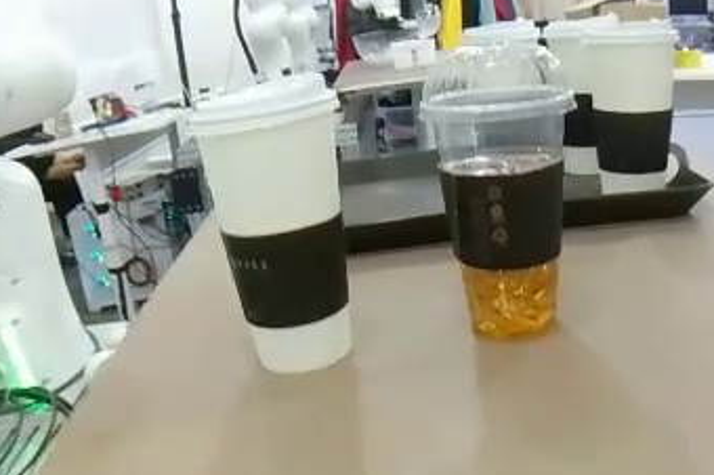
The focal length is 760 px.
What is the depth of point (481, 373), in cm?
43.8
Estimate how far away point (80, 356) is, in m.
0.793
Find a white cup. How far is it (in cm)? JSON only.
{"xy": [263, 135], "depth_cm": 38.8}
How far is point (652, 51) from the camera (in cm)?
62.7
